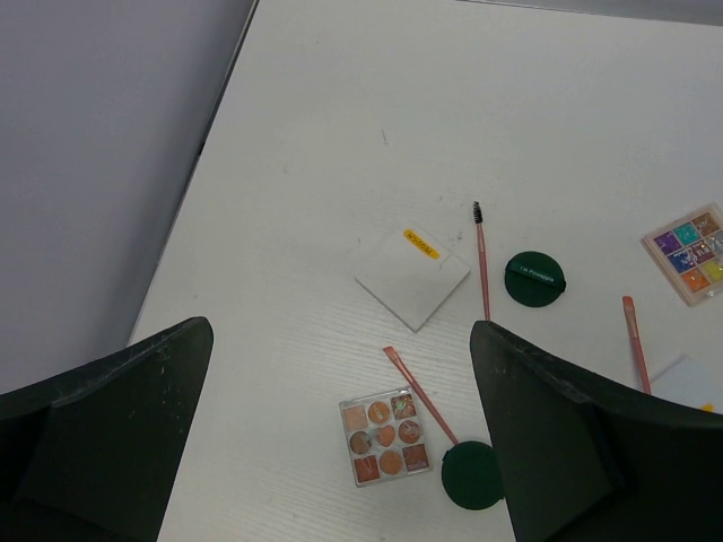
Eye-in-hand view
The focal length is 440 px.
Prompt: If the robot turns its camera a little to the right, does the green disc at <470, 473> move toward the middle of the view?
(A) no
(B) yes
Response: (B) yes

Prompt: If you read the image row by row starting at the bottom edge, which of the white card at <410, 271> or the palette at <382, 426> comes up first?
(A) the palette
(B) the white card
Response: (A) the palette

